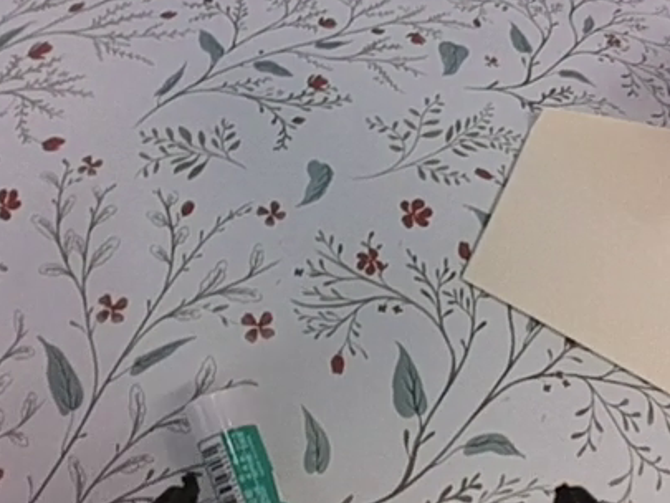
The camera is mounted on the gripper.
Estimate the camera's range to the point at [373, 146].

Around 11.2 in.

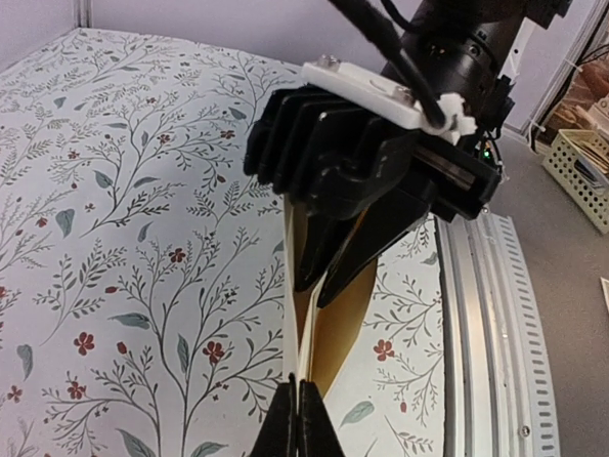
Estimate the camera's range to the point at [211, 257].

Around 11.1 in.

